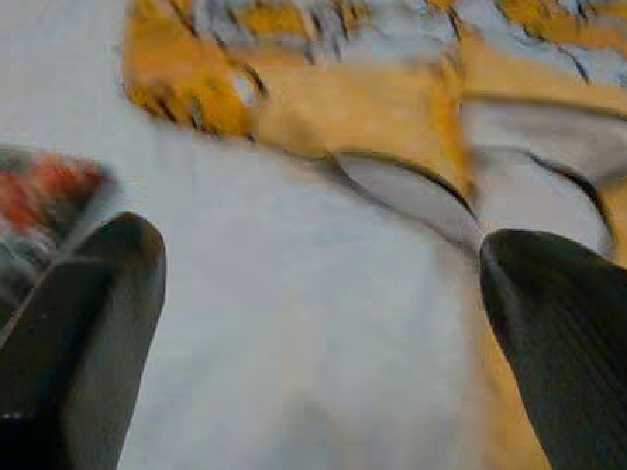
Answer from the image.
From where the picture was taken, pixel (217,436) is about 263 mm away.
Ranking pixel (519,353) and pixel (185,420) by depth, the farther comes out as pixel (185,420).
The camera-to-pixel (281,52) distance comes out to 542 mm.
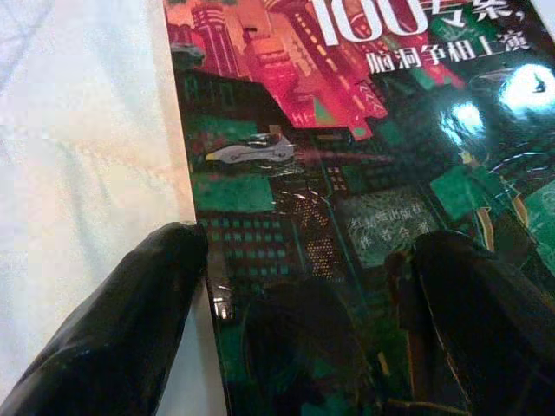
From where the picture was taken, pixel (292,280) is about 99 mm away.
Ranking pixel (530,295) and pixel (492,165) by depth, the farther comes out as pixel (492,165).
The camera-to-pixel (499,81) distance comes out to 131 mm.
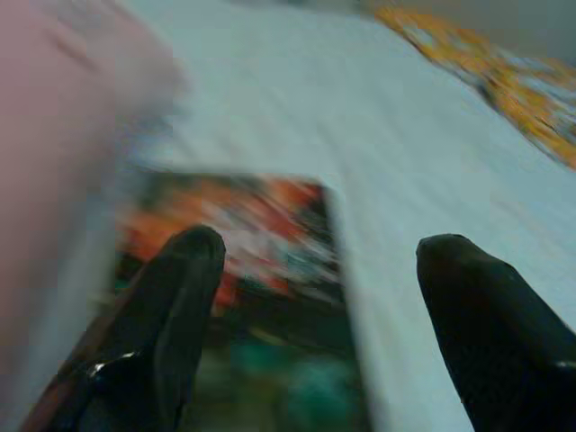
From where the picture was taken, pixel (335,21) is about 878 mm away.
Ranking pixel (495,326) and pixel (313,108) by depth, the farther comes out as pixel (313,108).
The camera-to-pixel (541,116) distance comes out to 676 mm.
